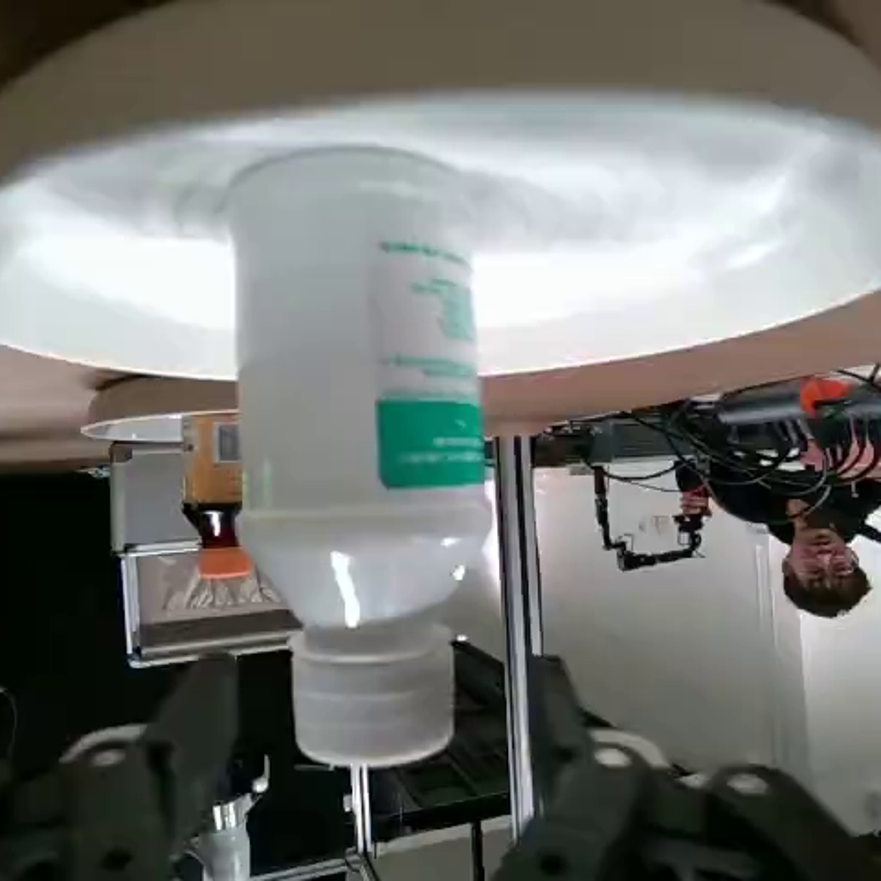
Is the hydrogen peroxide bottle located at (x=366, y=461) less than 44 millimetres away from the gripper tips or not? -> No.
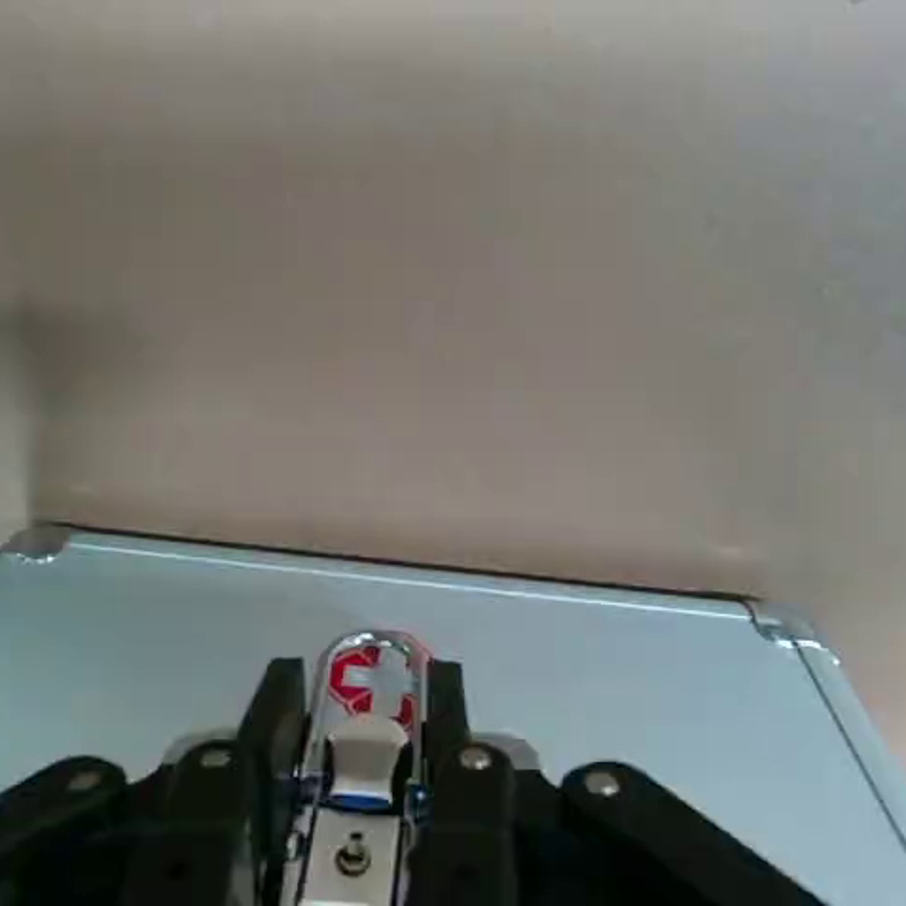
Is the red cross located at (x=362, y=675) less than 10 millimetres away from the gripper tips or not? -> No.
